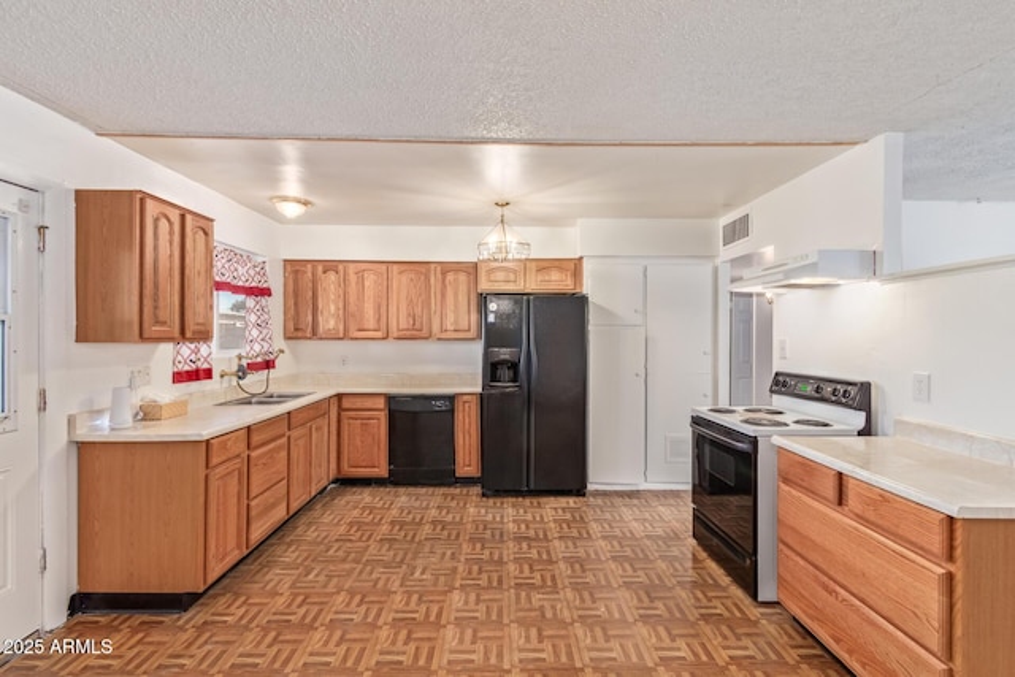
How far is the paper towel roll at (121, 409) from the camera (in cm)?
273.4
